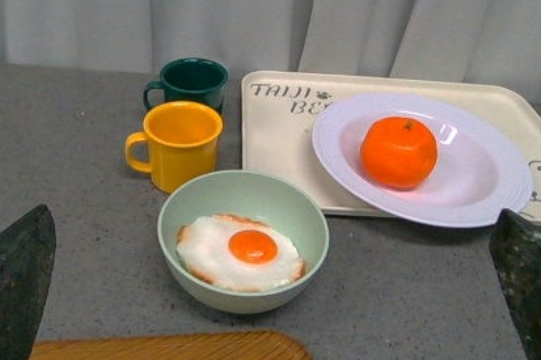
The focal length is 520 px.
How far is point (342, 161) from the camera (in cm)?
54.1
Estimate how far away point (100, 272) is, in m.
0.434
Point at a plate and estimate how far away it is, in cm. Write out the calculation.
Pixel: (481, 177)
Opposite edges: (314, 129), (530, 191)
Size in pixels = √((530 - 314)² + (191 - 129)²) = 225 px
True size ≈ 22.5 cm
Depth = focal length × true size / size in pixels = 520 × 22.5 / 225 = 52.0 cm
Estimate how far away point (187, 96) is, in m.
0.556
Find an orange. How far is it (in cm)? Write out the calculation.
Pixel: (397, 147)
Opposite edges: (360, 153), (436, 153)
Size in pixels = 436 - 360 = 76 px
True size ≈ 7.3 cm
Depth = focal length × true size / size in pixels = 520 × 7.3 / 76 = 49.9 cm
